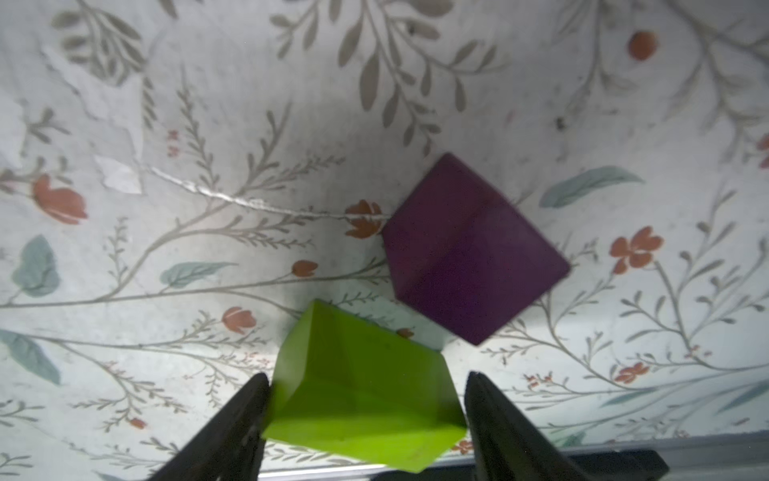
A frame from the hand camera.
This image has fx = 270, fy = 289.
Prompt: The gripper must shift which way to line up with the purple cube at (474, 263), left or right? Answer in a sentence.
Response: From the hand's current position, the purple cube at (474, 263) is to the right.

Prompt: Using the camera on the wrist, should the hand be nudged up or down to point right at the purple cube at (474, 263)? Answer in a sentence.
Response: For pointing at the purple cube at (474, 263), the required shift in the wrist image is up.

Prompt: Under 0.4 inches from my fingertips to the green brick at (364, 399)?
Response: no

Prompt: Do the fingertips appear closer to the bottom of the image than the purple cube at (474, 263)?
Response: Yes.

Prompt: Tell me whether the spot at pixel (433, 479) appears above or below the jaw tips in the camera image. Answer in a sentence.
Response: In the camera image, the spot at pixel (433, 479) is below the jaw tips.

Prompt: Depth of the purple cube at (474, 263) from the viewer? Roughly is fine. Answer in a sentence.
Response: From the viewpoint of this photo, the purple cube at (474, 263) is 2 inches away.

